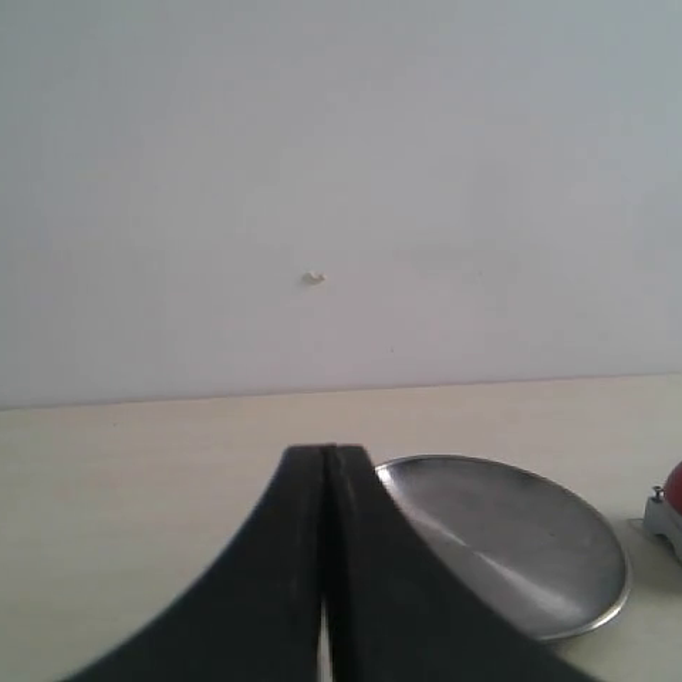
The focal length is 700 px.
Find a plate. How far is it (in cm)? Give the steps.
Pixel: (510, 540)
Edge pixels: (416, 456), (615, 616)
Size in pixels = sqrt((615 - 416)^2 + (616 - 456)^2) = 255 px
True size: about 19.0 cm
Depth = focal length * true size / size in pixels = 700 * 19.0 / 255 = 52.2 cm
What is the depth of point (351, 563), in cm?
8.1
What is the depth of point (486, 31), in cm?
62.2
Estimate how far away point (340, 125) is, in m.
0.629
